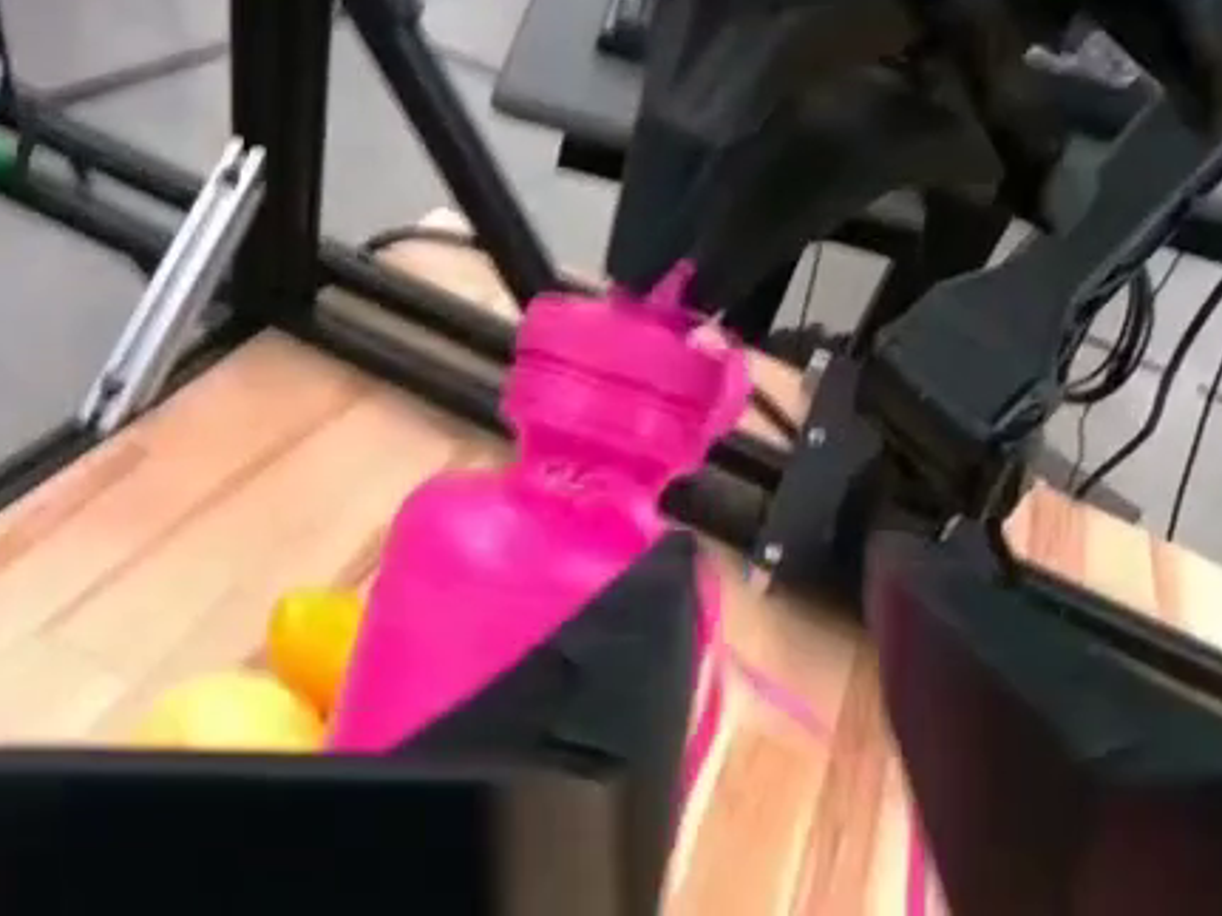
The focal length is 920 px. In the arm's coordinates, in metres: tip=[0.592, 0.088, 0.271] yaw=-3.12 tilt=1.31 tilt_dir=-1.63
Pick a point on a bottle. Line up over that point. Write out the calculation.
Bottle: at (514, 534)
Spot straight below the gripper: below the picture
Error right in the picture ≈ -0.031 m
Error up in the picture ≈ 0.048 m
Picture right, in the arm's axes = (cos(yaw), sin(yaw)) = (cos(-3.12), sin(-3.12)) = (-1.000, -0.022)
Picture up, in the arm's axes = (-sin(yaw), cos(yaw)) = (0.022, -1.000)
Move = error right × picture right + error up × picture up = -0.031 × (-1.000, -0.022) + 0.048 × (0.022, -1.000) = (0.032, -0.047) m
Goal = tip + move = (0.592, 0.088) + (0.032, -0.047) = (0.624, 0.041) m
Distance to move = √(0.032² + (-0.047)²) = 0.057 m
Lined up to begin with (within 0.02 m)? 0.057 ≥ 0.02, so no
